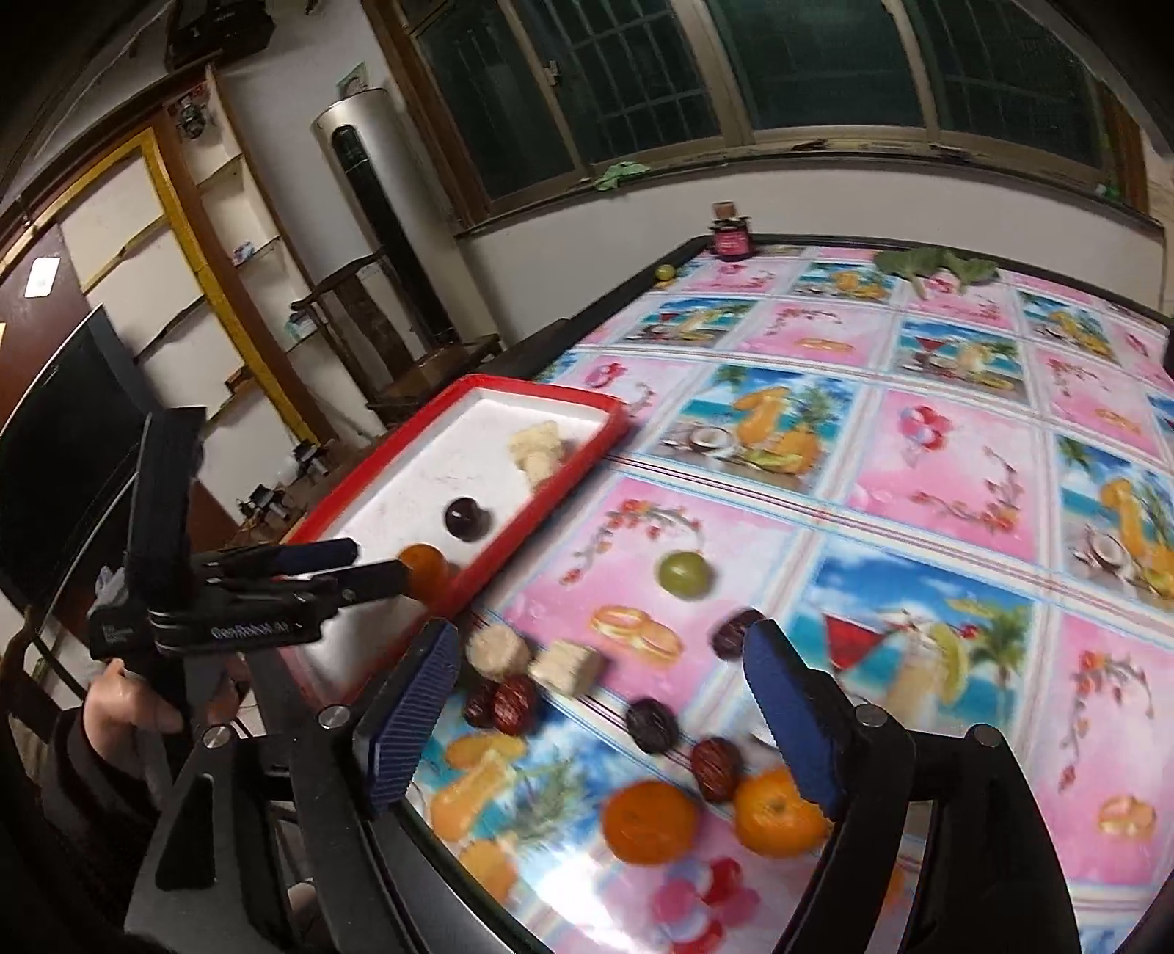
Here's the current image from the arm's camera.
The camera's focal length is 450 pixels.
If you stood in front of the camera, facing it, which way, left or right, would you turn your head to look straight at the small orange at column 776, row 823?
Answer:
Left
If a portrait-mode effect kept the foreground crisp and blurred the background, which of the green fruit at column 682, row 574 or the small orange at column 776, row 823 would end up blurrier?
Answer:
The green fruit
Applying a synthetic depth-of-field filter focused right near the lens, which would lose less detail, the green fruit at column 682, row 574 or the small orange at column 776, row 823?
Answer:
The small orange
